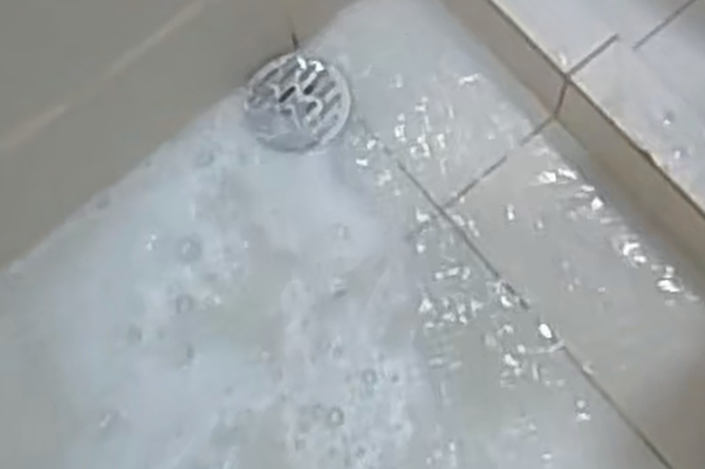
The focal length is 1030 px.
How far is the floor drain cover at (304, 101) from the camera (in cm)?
80.1
